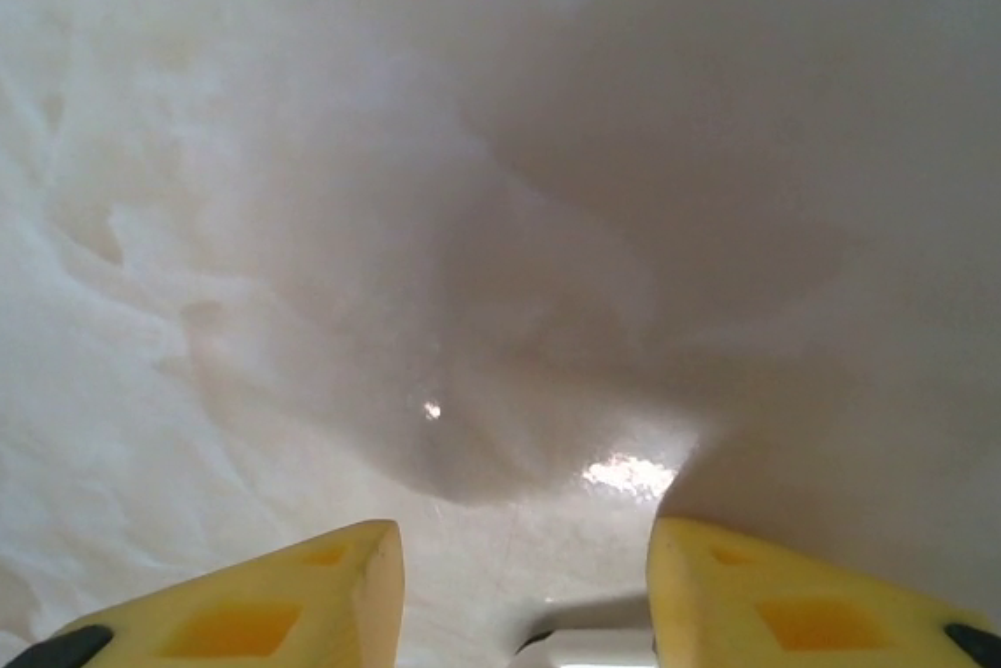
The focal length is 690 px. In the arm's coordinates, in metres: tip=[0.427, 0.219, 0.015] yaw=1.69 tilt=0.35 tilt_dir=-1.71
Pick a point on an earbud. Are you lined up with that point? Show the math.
Earbud: at (575, 661)
Spot straight below the gripper: (538, 534)
Error right in the picture ≈ 0.007 m
Error up in the picture ≈ -0.021 m
Picture right, in the arm's axes = (cos(yaw), sin(yaw)) = (cos(1.69), sin(1.69)) = (-0.119, 0.993)
Picture up, in the arm's axes = (-sin(yaw), cos(yaw)) = (-0.993, -0.119)
Move = error right * picture right + error up * picture up = 0.007 * (-0.119, 0.993) + (-0.021) * (-0.993, -0.119) = (0.020, 0.009) m
Goal = tip + move = (0.427, 0.219) + (0.020, 0.009) = (0.447, 0.228) m
Distance to move = sqrt(0.020^2 + 0.009^2) = 0.022 m
Lined up (within 0.02 m)? 0.022 >= 0.02, so no
